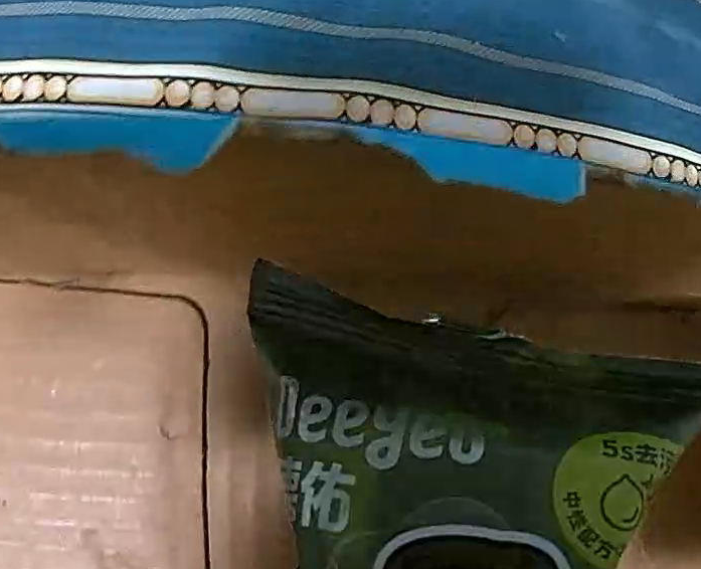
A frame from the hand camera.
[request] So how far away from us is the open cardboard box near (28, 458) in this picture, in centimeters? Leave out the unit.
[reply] 15.5
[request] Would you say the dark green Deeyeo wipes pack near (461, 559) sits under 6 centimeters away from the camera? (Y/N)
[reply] N
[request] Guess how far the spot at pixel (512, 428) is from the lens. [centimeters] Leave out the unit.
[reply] 8.2
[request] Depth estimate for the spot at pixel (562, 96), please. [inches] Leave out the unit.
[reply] 7.4
